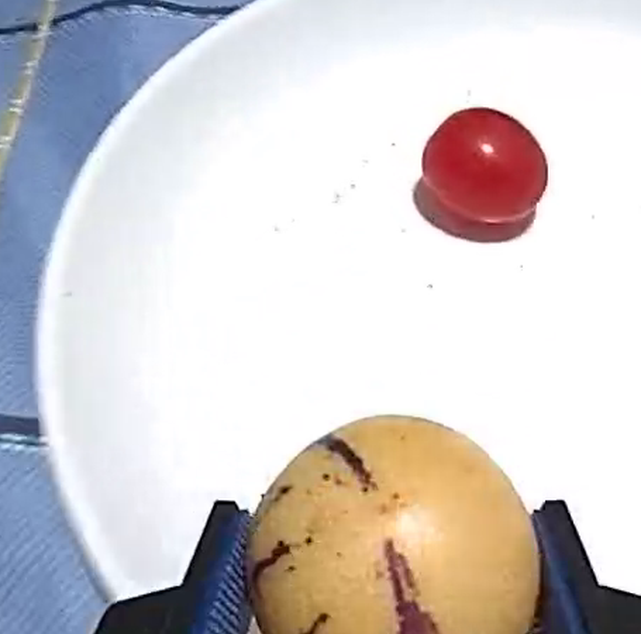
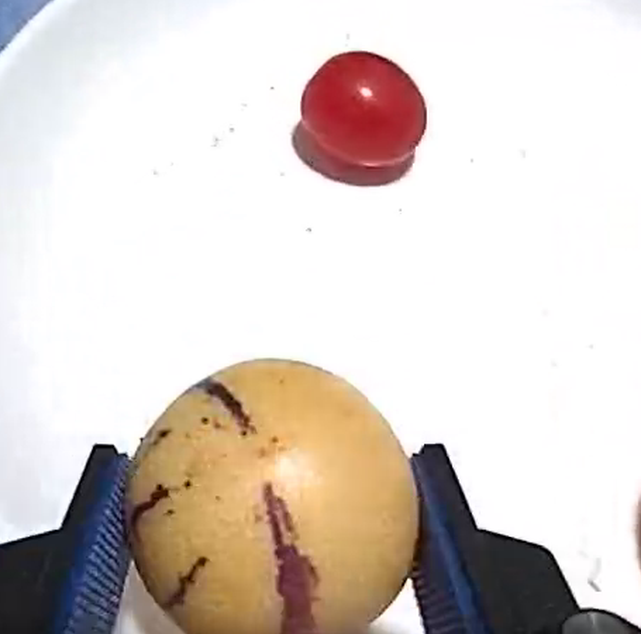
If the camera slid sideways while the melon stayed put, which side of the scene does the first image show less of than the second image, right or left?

Right

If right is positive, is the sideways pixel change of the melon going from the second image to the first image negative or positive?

Positive

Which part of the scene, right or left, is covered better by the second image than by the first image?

Right

